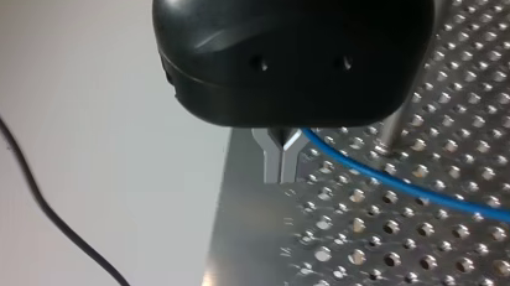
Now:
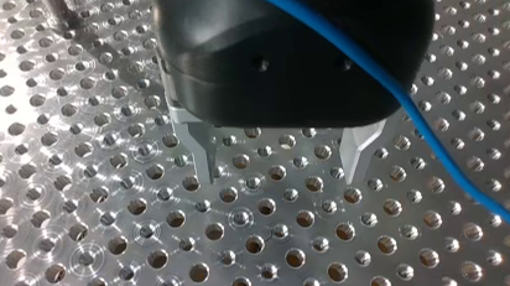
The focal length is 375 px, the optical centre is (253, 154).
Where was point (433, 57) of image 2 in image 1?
out of view
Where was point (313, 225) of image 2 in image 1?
out of view
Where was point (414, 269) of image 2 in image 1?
out of view
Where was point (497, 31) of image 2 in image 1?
out of view
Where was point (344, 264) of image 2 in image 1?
out of view
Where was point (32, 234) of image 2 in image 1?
out of view
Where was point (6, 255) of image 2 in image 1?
out of view
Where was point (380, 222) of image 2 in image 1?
out of view
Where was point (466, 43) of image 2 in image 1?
out of view
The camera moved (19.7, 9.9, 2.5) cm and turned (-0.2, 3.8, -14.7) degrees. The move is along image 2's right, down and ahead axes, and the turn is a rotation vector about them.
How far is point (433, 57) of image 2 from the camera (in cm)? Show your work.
Match in image 1: out of view, so can't triangulate
Depth ≈ 24.4 cm
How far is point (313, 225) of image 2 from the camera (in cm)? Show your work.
Match in image 1: out of view, so can't triangulate
Depth ≈ 18.6 cm
